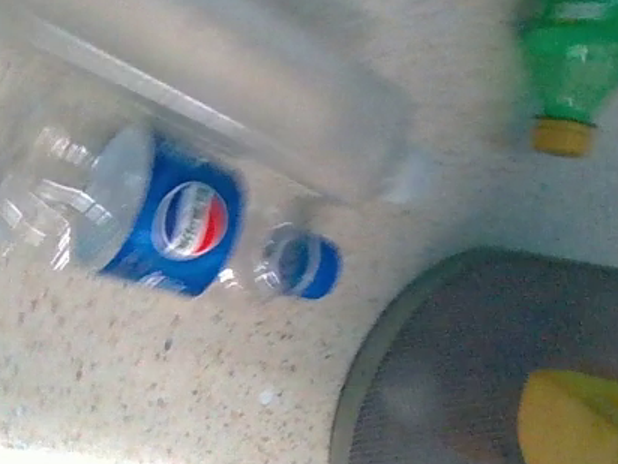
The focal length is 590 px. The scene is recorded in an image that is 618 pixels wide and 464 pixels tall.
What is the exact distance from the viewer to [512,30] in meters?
0.348

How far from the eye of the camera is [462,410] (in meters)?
0.274

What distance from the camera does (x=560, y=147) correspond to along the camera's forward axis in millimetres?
334

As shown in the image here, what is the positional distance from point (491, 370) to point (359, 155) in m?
0.114

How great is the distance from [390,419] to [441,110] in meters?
0.166

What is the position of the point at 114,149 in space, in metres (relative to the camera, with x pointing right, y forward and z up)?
(-0.067, 0.194, 0.028)

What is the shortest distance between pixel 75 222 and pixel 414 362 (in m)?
0.188

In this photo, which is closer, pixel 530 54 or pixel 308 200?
pixel 308 200

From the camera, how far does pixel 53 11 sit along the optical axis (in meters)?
0.214

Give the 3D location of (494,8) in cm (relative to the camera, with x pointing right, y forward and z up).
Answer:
(10.5, 33.7, 12.8)

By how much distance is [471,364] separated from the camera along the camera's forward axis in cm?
28.2

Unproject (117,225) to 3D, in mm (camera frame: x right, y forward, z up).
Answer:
(-63, 187, 2)

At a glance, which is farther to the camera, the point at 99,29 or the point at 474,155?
the point at 474,155

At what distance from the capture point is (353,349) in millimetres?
329

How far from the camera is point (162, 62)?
0.793 feet

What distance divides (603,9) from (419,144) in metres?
0.113

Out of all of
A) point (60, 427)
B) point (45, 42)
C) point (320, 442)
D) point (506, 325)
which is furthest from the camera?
point (320, 442)

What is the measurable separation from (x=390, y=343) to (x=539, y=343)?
0.077 meters

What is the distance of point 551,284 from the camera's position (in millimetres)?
291

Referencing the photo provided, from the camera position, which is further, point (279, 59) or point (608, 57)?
point (608, 57)

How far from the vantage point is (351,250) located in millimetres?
315

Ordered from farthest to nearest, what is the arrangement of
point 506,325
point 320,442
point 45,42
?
point 320,442 → point 506,325 → point 45,42

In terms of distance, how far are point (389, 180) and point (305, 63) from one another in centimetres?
6.7
